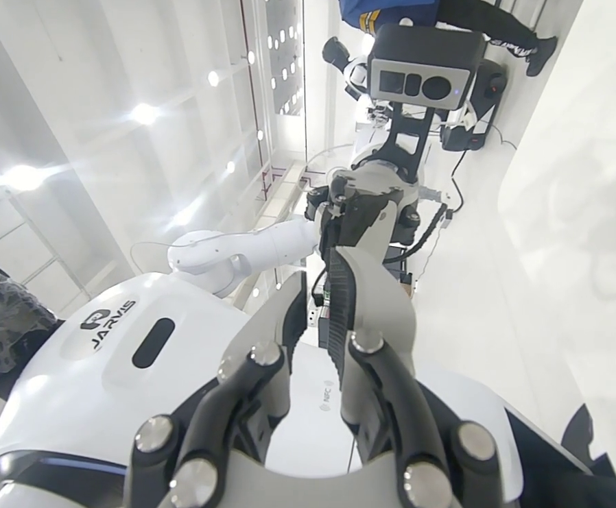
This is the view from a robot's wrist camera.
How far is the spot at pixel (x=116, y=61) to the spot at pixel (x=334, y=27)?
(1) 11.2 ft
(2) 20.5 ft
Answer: 1
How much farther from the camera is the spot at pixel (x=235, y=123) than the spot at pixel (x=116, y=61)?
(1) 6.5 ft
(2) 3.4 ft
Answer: 1
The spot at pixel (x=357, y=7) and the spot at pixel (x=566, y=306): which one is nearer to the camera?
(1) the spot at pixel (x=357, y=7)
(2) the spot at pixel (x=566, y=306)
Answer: 2
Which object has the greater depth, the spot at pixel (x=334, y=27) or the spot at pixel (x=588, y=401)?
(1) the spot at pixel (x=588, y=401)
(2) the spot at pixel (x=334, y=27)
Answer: 2
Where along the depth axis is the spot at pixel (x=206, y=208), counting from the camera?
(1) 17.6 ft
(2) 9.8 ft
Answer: 1
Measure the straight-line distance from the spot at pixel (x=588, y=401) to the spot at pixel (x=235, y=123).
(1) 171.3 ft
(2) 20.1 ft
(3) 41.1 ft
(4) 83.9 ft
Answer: 2
